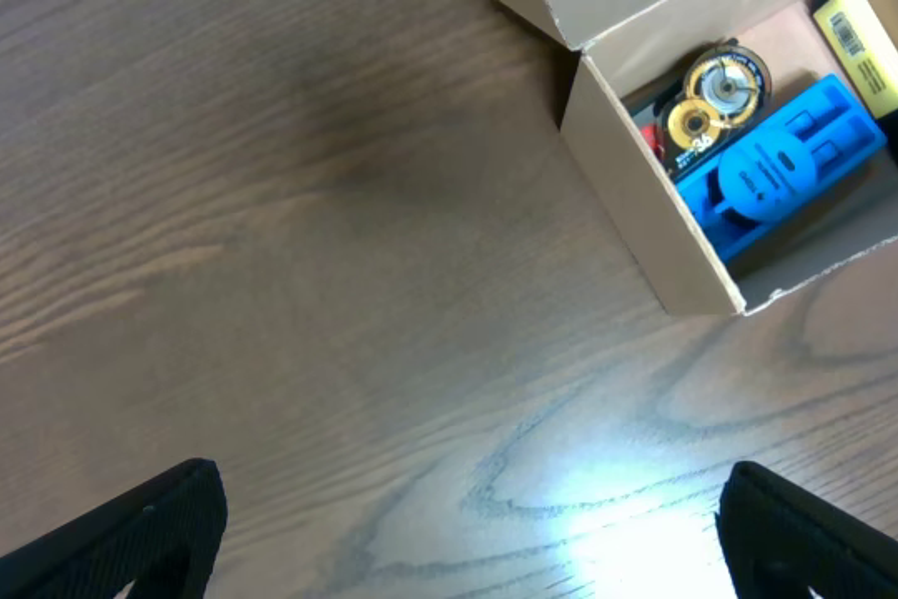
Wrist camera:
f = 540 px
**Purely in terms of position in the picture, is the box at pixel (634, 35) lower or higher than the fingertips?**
higher

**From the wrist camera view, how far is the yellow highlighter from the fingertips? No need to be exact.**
around 14 inches

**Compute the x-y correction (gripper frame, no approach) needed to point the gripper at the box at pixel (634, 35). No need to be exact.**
3 inches right; 3 inches up

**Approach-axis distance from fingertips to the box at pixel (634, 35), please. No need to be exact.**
around 8 inches

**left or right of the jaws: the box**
right

